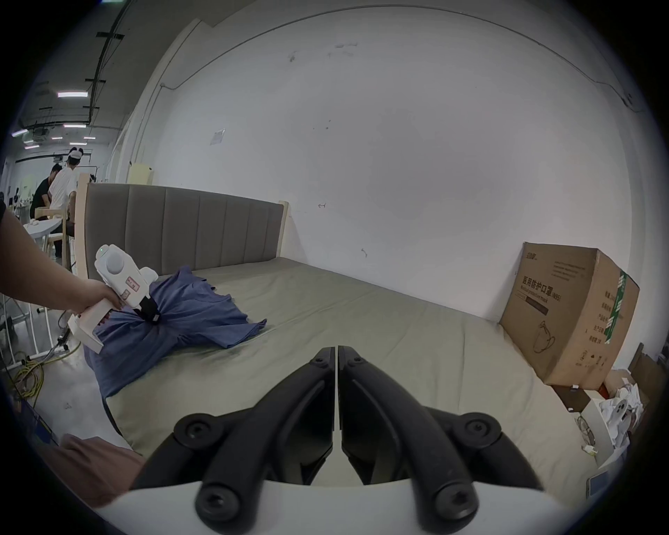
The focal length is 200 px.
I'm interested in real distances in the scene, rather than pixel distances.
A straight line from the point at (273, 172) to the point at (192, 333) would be one hundred twenty-nine centimetres long.
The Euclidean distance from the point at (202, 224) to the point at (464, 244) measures one hundred thirty-one centimetres.
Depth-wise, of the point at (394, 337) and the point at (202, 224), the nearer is the point at (394, 337).
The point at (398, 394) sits six centimetres from the camera.
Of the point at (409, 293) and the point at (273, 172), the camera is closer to the point at (409, 293).
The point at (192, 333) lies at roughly thirty-six centimetres from the camera.
